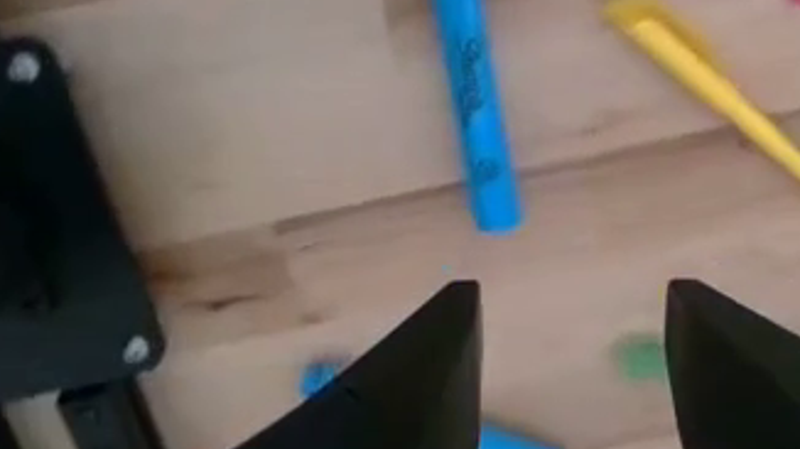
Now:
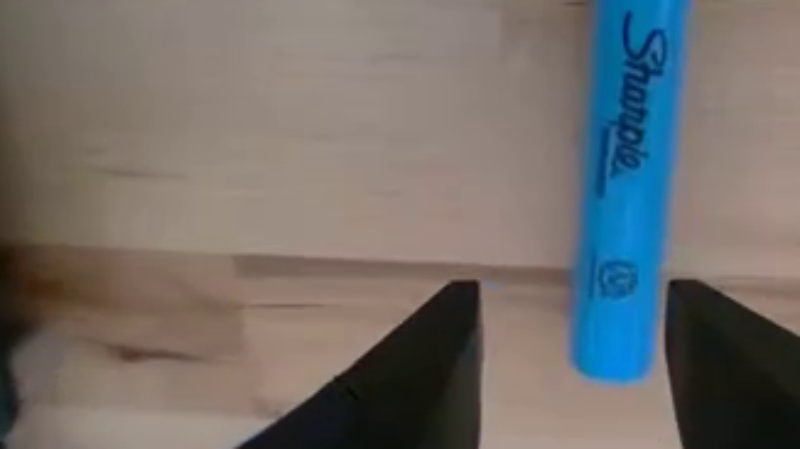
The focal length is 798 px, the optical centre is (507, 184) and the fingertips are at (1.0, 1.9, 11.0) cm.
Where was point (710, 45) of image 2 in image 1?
[501, 38]
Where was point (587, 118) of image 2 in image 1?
[449, 91]
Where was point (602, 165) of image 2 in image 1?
[463, 112]
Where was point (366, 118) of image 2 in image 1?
[332, 121]
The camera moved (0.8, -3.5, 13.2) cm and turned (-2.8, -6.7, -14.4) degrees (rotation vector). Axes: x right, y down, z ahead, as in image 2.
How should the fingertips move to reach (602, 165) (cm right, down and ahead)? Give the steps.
Match in image 1: (463, 112)
Lens distortion: small
With the camera's turn undone = (463, 112) rotated by (2.8, 6.7, 14.4) degrees = (580, 76)
Parallax in y = 76 - 165 = -89 px
Pixels from centre = 76 - 184 = -108 px
Depth = (focal length × move down - pixels from centre × move ahead) / parallax = (798 × (-3.5) - (-108) × 13.2) / (-89) = (-2793 - (-1425.6)) / (-89) = -1367.4 / (-89) = 15.4 cm
Right of the camera = (x - centre x) × depth / focal length = (602 - 507) × 15.4 / 798 = 1.8 cm
Down from the camera = (y - centre y) × depth / focal length = (165 - 184) × 15.4 / 798 = -0.4 cm
Offset = (right, down, depth) - fingertips = (1.8, -0.4, 15.4) - (1.0, 1.9, 11.0) = (0.8, -2.3, 4.4) cm
Would the fingertips close on that exact spot? no
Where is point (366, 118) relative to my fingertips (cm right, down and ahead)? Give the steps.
Match in image 1: (332, 121)
Lens distortion: small
With the camera's turn undone = (332, 121) rotated by (2.8, 6.7, 14.4) degrees = (452, 54)
Parallax in x = 452 - 366 = 86 px
Pixels from centre = 452 - 507 = -55 px
Depth = (focal length × move right - pixels from centre × move ahead) / parallax = (798 × 0.8 - (-55) × 13.2) / 86 = (638.4 - (-726)) / 86 = 1364.4 / 86 = 15.9 cm
Right of the camera = (x - centre x) × depth / focal length = (366 - 507) × 15.9 / 798 = -2.8 cm
Down from the camera = (y - centre y) × depth / focal length = (118 - 184) × 15.9 / 798 = -1.3 cm
Offset = (right, down, depth) - fingertips = (-2.8, -1.3, 15.9) - (1.0, 1.9, 11.0) = (-3.8, -3.2, 4.9) cm
Would the fingertips close on that exact spot? no
